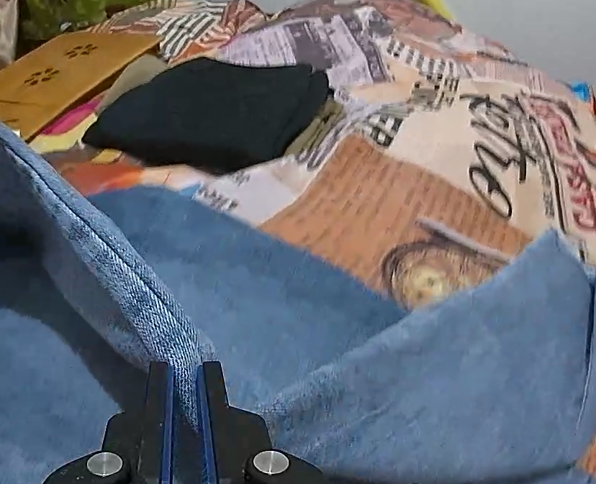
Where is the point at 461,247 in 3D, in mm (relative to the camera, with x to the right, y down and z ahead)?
(149, 3, 381)

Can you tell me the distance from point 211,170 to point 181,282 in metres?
0.227

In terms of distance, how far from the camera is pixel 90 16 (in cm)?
142.8

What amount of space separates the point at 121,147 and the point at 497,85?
562mm

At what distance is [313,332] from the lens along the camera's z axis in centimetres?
23.9

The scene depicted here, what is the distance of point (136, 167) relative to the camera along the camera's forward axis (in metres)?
0.456

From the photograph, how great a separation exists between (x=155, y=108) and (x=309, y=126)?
7.25 inches

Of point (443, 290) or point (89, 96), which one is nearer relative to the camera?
point (443, 290)

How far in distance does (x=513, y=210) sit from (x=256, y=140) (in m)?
0.273

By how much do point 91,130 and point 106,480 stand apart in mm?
523

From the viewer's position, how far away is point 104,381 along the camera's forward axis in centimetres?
18.7

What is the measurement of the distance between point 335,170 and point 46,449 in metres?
0.334

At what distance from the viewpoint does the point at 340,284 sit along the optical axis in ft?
0.849

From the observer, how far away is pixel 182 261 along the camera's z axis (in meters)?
0.266

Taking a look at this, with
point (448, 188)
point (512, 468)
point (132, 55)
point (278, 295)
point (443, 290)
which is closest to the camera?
point (512, 468)

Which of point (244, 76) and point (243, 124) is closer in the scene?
point (243, 124)

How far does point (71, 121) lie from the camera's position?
0.568 meters

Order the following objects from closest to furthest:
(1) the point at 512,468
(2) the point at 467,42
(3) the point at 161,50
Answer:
(1) the point at 512,468
(2) the point at 467,42
(3) the point at 161,50

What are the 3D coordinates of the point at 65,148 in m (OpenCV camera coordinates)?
(-0.300, -0.129, 0.520)

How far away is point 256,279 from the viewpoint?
0.260 meters

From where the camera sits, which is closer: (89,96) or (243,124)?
(243,124)

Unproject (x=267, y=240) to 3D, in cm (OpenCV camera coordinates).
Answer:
(-1.9, -0.1, 27.8)

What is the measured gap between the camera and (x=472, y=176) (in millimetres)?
434
